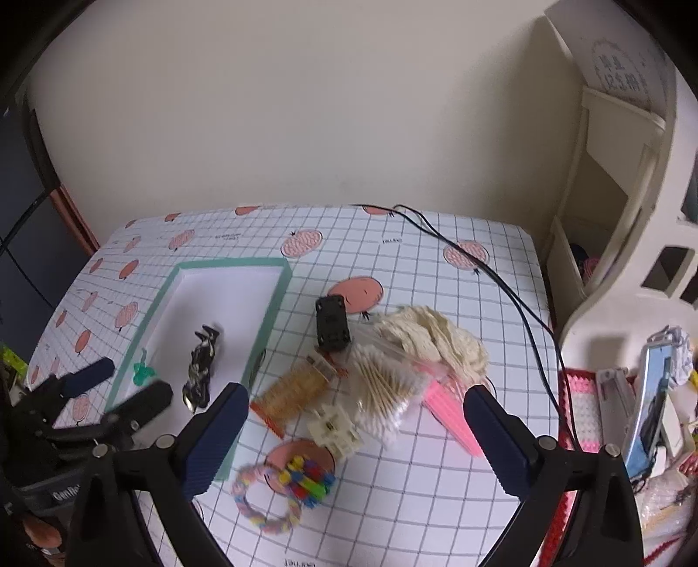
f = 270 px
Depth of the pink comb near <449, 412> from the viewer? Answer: 21.2 cm
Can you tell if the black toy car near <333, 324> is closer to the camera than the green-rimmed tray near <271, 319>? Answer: yes
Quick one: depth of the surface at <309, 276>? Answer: 38.9 cm
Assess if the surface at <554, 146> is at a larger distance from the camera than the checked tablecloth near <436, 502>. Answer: yes
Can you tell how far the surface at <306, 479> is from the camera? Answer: 20.4 cm
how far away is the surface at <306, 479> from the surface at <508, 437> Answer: 20.7 cm
